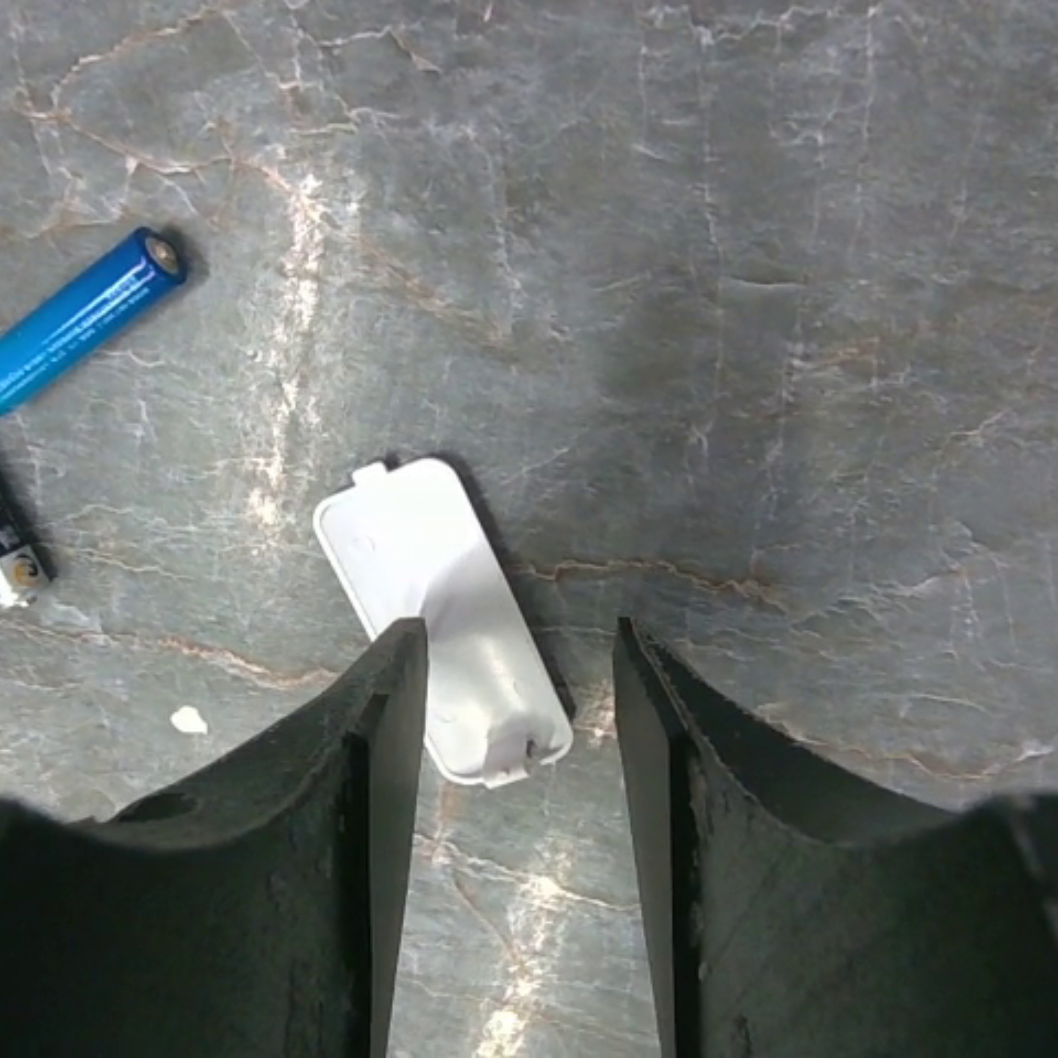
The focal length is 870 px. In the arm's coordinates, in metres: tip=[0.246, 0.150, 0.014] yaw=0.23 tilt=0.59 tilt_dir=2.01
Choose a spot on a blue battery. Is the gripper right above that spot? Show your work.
Blue battery: at (144, 265)
Spot straight below the gripper: (518, 628)
Gap right in the image: about -0.056 m
Gap up in the image: about 0.061 m
Image right, in the arm's axes = (cos(yaw), sin(yaw)) = (cos(0.23), sin(0.23)) = (0.974, 0.228)
Image up, in the arm's axes = (-sin(yaw), cos(yaw)) = (-0.228, 0.974)
Move = gap right * image right + gap up * image up = -0.056 * (0.974, 0.228) + 0.061 * (-0.228, 0.974) = (-0.068, 0.047) m
Target = tip + move = (0.246, 0.150) + (-0.068, 0.047) = (0.178, 0.197) m
Distance to move = sqrt((-0.068)^2 + 0.047^2) = 0.083 m
Lined up (within 0.02 m)? 0.083 >= 0.02, so no
